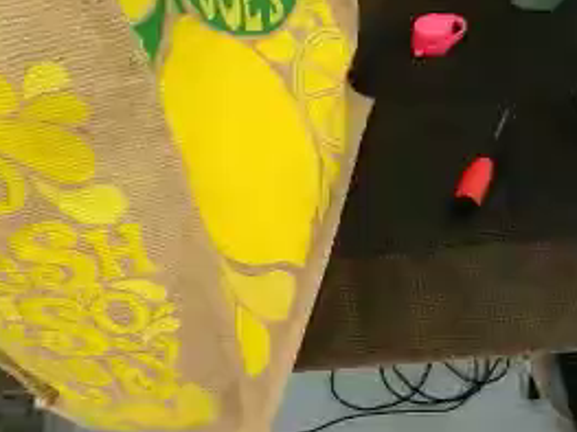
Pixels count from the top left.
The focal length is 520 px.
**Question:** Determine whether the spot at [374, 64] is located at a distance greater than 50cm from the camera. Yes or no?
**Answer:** yes

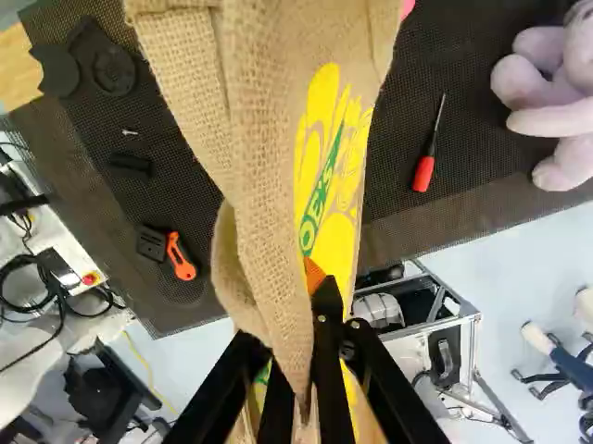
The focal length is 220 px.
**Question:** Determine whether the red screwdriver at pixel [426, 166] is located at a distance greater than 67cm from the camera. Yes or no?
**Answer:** no

